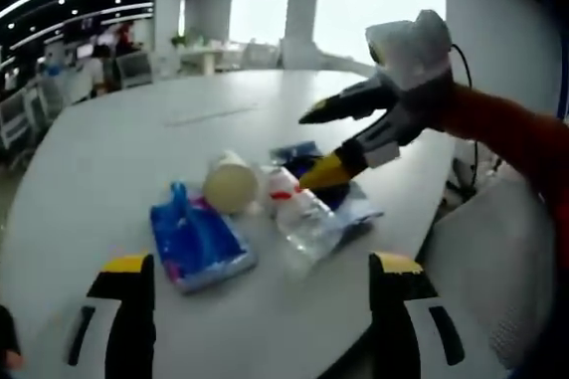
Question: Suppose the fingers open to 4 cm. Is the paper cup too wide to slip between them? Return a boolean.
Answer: True

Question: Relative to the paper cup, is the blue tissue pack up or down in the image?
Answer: down

